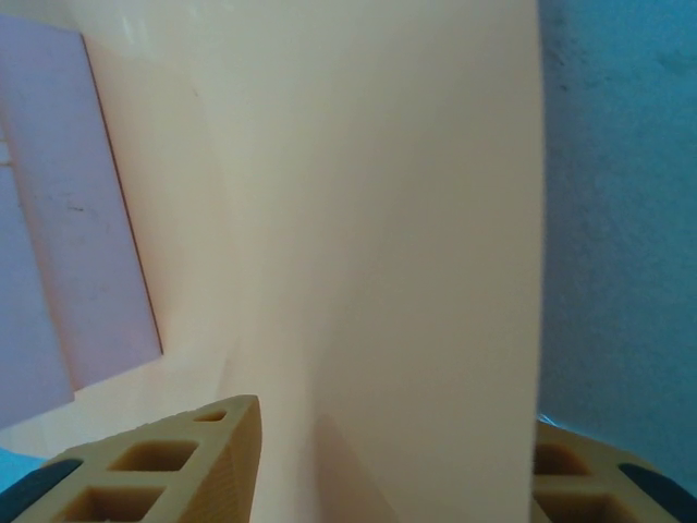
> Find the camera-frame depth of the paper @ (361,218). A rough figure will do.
Approximately 12 centimeters.
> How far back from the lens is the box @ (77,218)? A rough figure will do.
Approximately 17 centimeters.
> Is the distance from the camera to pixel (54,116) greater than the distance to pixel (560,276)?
Yes.
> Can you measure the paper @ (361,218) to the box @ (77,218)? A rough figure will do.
Approximately 12 centimeters.
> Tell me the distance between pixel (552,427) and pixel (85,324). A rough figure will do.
Approximately 17 centimeters.
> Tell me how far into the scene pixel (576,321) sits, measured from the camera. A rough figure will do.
Approximately 9 centimeters.
